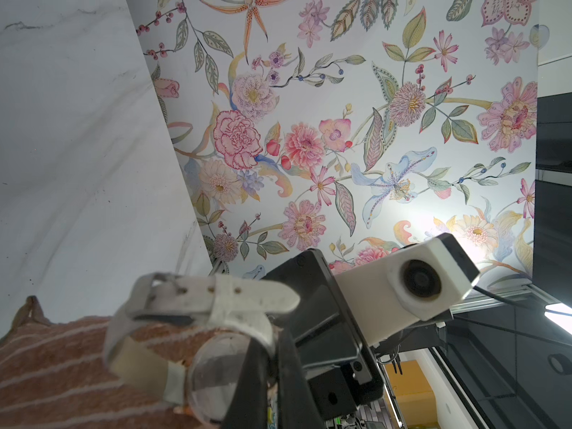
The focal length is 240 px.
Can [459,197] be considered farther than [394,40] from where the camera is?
Yes

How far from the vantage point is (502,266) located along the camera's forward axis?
2.451 ft

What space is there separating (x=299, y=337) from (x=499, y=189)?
0.82 m

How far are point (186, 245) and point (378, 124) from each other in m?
0.57

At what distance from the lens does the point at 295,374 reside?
72 millimetres

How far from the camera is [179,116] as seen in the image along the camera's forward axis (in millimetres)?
652

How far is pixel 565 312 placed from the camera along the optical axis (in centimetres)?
62.9

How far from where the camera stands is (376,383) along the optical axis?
0.527ft

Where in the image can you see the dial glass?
(217,371)

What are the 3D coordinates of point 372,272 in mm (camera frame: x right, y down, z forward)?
(57, 36, 160)

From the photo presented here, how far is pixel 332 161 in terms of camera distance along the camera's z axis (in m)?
0.68

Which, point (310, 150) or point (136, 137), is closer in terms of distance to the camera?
point (136, 137)

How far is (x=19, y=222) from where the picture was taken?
0.25 m

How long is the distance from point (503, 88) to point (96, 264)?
0.94m

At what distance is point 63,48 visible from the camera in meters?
0.34

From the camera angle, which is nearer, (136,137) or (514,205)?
(136,137)

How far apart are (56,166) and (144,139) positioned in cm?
21.1

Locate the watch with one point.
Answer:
(215, 302)

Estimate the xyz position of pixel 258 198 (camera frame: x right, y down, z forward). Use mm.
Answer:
(-82, -44, 709)
